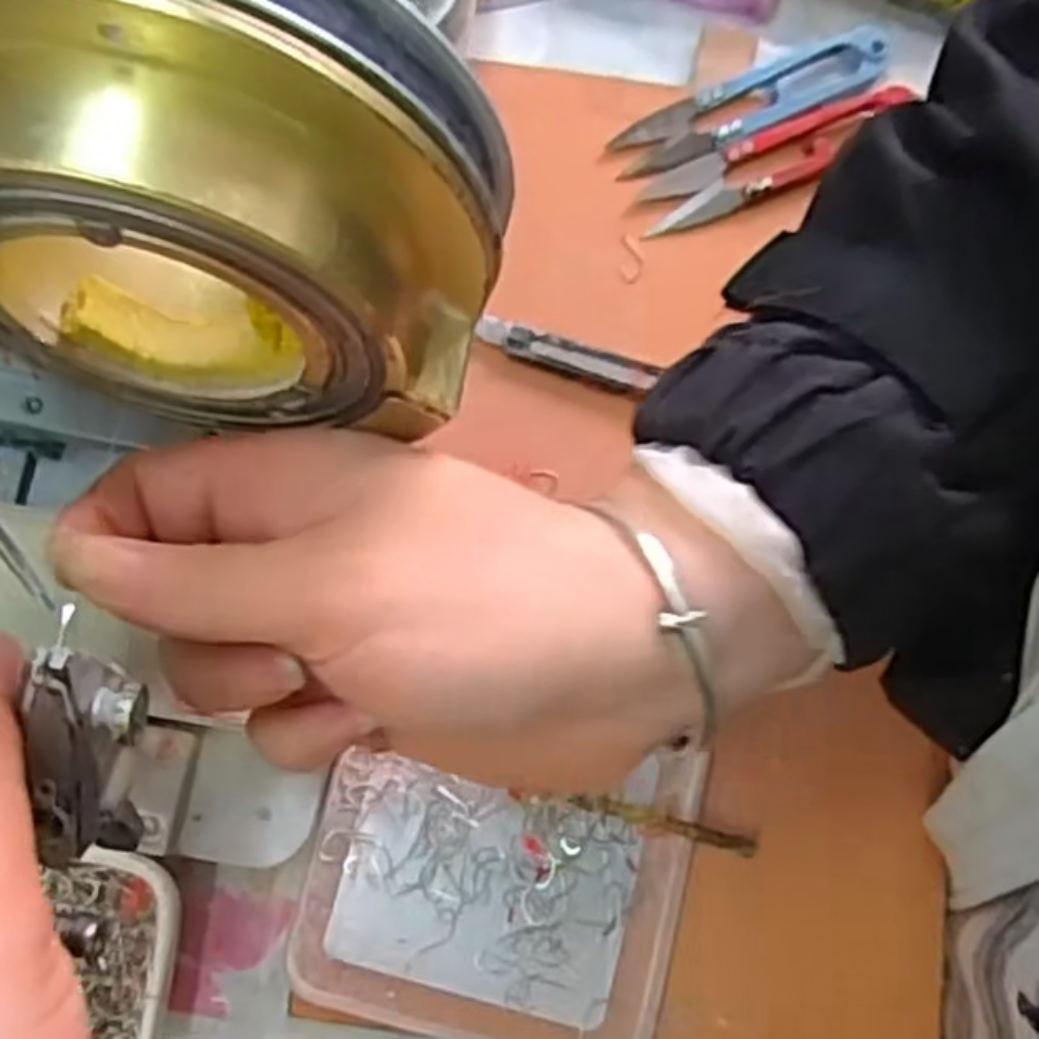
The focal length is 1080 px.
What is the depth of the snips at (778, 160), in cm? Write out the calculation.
Opposite edges: (642, 235), (916, 97)
Real size ≈ 10.4 cm
Size in pixels = √((916 − 642)² + (235 − 97)²) = 307 px
Depth = focal length × real size / size in pixels = 1080 × 10.4 / 307 = 36.6 cm
